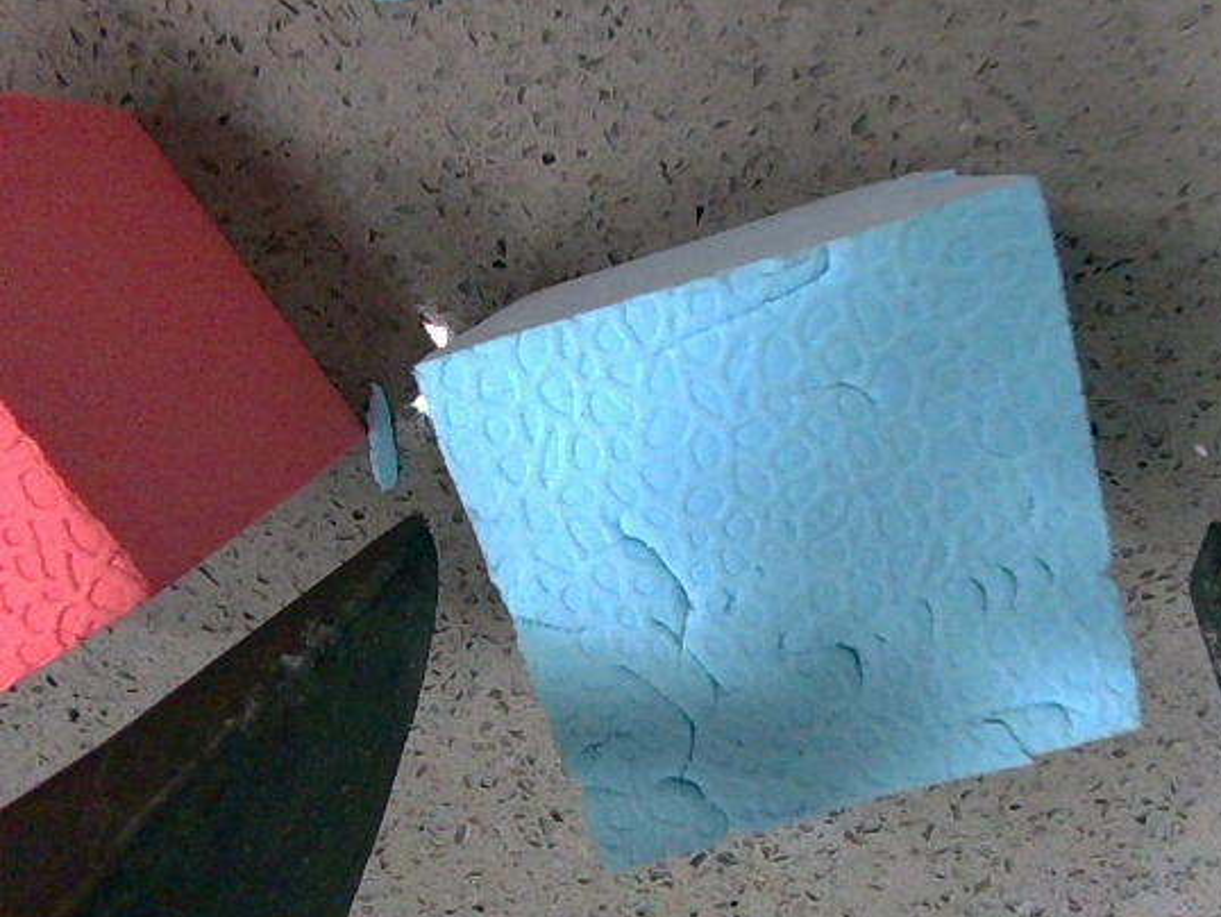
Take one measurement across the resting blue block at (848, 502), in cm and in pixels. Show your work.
Real span ≈ 5.7 cm
Edge pixels: (505, 598), (1087, 436)
Span in the image = √((1087 − 505)² + (598 − 436)²) = 604 px
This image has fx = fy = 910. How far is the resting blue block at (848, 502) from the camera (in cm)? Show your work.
Distance = focal length × real span ÷ span in the image = 910 × 5.7 ÷ 604 = 8.6 cm
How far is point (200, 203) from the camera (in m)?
0.13
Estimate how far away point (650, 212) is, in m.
0.14
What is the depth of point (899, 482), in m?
0.09
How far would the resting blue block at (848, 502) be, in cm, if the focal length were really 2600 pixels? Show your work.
Distance = focal length × real span ÷ span in the image = 2600 × 5.7 ÷ 604 = 24.5 cm
